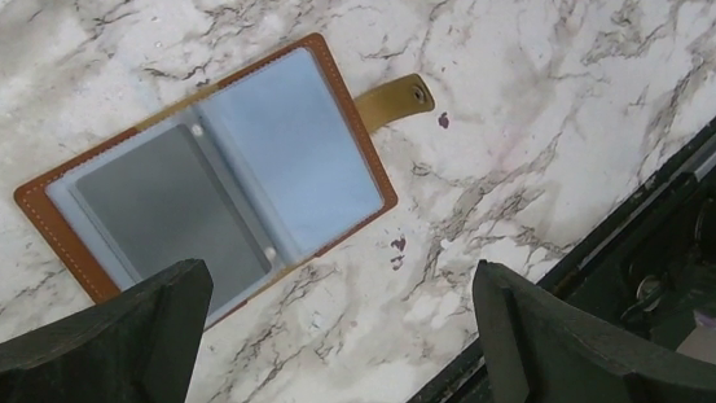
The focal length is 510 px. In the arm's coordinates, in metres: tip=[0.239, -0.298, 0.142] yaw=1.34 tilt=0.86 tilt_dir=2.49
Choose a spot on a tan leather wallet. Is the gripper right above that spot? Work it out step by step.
Tan leather wallet: pixel (253, 174)
Where the gripper would land: (249, 225)
Offset right in the picture ≈ 0.002 m
Offset up in the picture ≈ 0.025 m
Picture right, in the arm's axes = (cos(yaw), sin(yaw)) = (cos(1.34), sin(1.34)) = (0.229, 0.973)
Picture up, in the arm's axes = (-sin(yaw), cos(yaw)) = (-0.973, 0.229)
Move = offset right × picture right + offset up × picture up = 0.002 × (0.229, 0.973) + 0.025 × (-0.973, 0.229) = (-0.024, 0.008) m
New position = tip + move = (0.239, -0.298) + (-0.024, 0.008) = (0.215, -0.290) m
Length of the move = √((-0.024)² + 0.008²) = 0.025 m
Lined up (within 0.02 m)? 0.025 ≥ 0.02, so no
